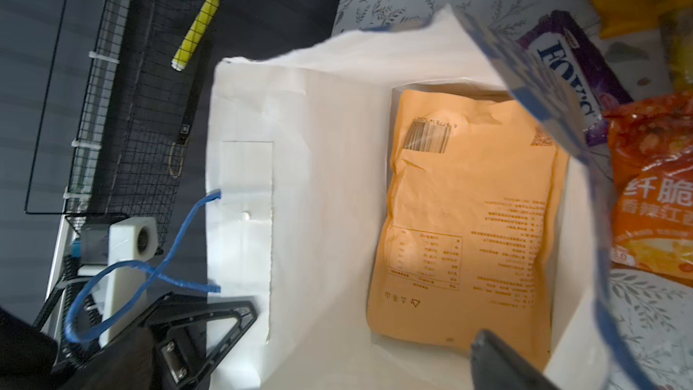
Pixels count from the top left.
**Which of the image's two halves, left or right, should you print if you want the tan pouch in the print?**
right

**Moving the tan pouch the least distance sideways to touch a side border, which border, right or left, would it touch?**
right

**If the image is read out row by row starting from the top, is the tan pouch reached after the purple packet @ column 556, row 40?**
yes

